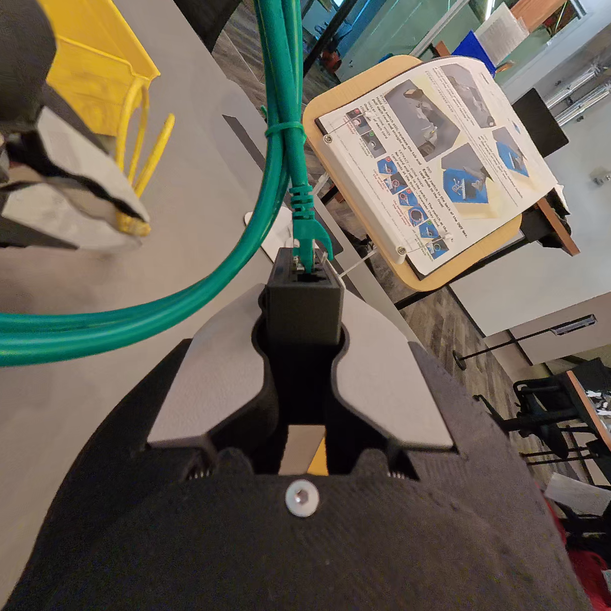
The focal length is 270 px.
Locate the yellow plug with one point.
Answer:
(133,227)

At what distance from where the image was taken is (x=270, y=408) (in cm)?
7.4

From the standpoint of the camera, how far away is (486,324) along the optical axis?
4.435 metres

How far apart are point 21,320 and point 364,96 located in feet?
1.678

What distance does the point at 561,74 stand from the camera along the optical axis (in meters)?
3.149

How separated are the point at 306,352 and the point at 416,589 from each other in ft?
0.192

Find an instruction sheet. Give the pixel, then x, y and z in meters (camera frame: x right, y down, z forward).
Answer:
(426, 161), at (0.186, -0.221, 0.429)

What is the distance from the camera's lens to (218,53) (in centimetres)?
253.4

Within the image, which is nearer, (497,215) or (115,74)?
(115,74)

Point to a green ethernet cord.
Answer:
(301,210)

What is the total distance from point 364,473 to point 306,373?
0.131 feet

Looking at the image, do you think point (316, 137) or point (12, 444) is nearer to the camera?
point (12, 444)

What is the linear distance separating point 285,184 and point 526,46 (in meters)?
4.667

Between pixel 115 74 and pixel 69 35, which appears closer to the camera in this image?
pixel 115 74

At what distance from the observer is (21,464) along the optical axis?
17.6 centimetres

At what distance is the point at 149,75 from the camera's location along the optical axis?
0.314m

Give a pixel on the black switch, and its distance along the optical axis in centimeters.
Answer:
[302,319], 8.6 centimeters

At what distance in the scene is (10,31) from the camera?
0.079 metres

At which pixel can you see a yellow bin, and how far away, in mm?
(91, 72), 274 mm

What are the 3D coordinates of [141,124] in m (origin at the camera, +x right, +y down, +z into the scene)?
(-0.185, -0.204, 0.310)

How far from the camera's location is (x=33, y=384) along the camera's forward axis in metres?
0.197

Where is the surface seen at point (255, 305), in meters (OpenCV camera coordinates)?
(-0.020, 0.000, 0.109)
